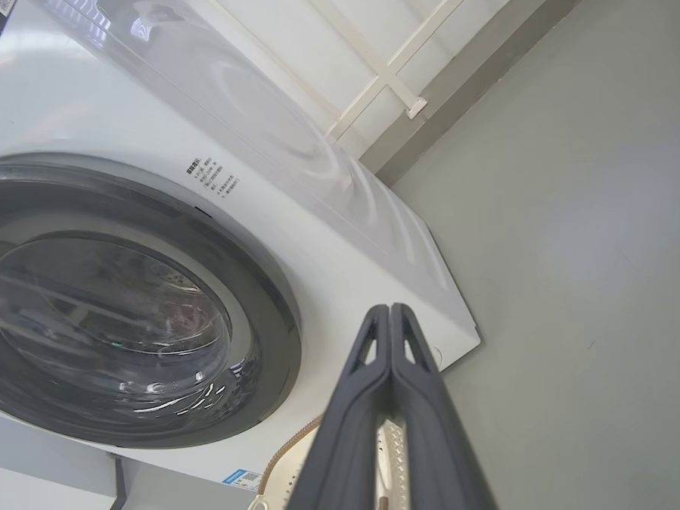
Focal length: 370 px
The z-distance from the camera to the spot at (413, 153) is 106.1 cm.
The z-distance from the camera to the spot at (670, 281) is 39.5 cm.
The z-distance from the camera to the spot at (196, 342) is 53.8 cm.
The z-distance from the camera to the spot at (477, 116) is 96.5 cm.
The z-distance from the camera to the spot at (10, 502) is 135.1 cm.
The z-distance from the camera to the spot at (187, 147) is 36.3 cm.
